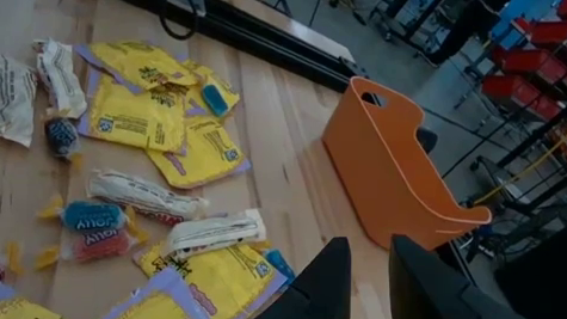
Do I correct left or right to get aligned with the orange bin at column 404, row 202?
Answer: right
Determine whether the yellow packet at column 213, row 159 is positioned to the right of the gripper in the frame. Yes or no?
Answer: no
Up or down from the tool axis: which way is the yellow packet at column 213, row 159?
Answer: down
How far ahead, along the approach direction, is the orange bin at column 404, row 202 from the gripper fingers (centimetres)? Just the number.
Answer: 23.9
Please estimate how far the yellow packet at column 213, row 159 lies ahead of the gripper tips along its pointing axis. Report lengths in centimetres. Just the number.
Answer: 22.3
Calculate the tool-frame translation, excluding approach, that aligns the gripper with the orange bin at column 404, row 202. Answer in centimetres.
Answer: right: 6.4 / down: 8.6
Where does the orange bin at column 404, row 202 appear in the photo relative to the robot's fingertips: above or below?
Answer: above
